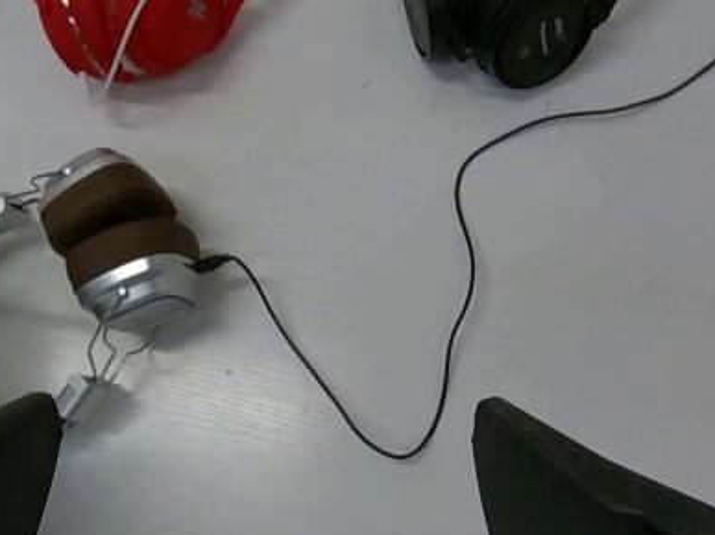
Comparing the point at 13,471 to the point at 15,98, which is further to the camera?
the point at 15,98

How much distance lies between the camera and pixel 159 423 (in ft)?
1.403

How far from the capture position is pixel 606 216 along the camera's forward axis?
447 millimetres

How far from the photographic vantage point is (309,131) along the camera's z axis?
480mm

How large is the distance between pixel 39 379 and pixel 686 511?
1.409 feet

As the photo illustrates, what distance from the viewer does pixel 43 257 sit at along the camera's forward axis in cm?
46.7

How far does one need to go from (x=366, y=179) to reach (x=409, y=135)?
0.040 metres

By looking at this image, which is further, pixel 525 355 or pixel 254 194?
pixel 254 194

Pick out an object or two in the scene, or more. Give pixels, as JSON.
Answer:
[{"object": "thin dark cable", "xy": [472, 277]}]

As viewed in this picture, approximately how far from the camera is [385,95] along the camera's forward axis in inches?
19.06

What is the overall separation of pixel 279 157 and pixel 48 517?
10.56 inches

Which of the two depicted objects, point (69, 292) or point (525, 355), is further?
point (69, 292)

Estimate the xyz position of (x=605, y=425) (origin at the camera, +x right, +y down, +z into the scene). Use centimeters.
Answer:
(13.7, 8.8, 41.0)

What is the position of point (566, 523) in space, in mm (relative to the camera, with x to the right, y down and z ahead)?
(29, 35, 101)

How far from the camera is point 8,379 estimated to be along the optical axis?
0.443 metres

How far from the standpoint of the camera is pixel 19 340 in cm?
45.1

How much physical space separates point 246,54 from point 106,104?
0.340 ft

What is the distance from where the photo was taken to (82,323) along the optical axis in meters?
0.451
